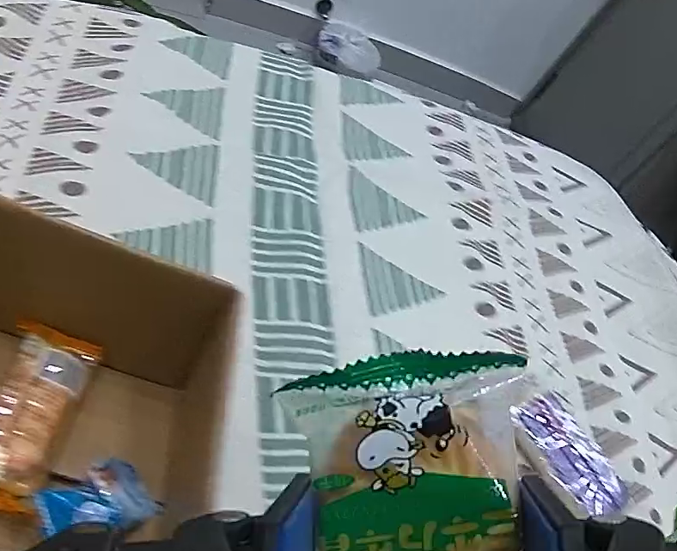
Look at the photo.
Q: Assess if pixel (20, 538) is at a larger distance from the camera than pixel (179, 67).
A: No
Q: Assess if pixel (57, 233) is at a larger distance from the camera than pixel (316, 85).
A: No
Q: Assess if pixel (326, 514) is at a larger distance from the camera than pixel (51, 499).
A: No
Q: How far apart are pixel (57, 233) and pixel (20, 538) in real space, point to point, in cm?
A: 14.0cm
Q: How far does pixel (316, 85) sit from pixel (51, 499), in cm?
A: 46.7cm
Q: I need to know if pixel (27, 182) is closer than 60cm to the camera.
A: Yes
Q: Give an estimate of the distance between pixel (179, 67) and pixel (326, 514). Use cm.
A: 50.2cm
